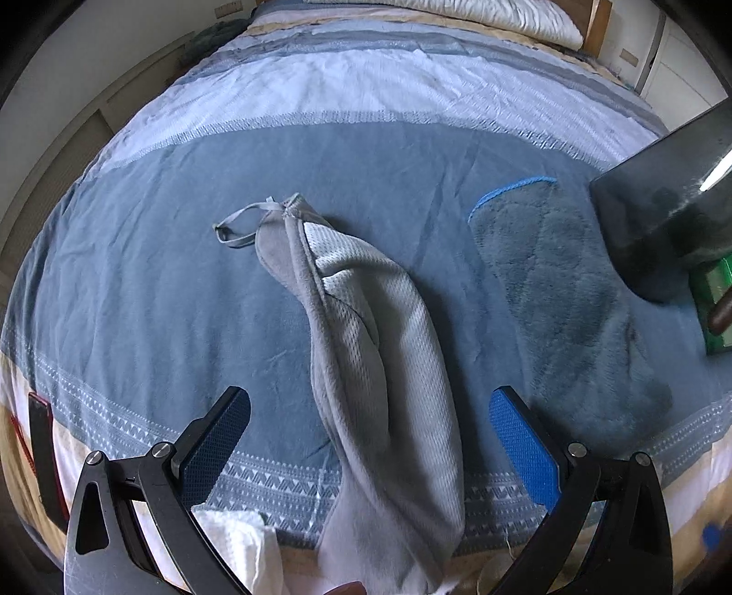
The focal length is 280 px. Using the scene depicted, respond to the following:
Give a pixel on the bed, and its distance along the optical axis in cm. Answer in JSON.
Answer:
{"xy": [137, 275], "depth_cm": 17.4}

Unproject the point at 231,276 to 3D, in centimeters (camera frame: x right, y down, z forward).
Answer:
(-8.9, -2.4, 17.0)

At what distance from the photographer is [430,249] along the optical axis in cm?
17.3

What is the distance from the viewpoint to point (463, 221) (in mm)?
181

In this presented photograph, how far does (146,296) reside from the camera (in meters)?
0.166

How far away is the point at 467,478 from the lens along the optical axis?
124mm

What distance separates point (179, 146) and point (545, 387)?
42.3 cm

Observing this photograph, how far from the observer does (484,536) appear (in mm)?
110

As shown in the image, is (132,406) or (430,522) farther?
(132,406)

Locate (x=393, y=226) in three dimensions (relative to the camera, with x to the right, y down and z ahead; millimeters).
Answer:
(17, -57, 181)

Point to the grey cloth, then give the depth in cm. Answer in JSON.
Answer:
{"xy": [366, 357], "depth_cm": 11.8}

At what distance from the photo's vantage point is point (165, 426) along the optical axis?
0.436 feet

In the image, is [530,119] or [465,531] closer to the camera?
[465,531]

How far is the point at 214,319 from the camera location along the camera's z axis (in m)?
0.158

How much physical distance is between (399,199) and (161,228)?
203mm

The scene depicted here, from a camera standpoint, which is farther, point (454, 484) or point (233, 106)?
point (233, 106)

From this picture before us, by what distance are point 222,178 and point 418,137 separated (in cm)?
18.1

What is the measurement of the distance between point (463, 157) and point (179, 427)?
0.963ft

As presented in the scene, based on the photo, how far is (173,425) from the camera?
13.4 cm
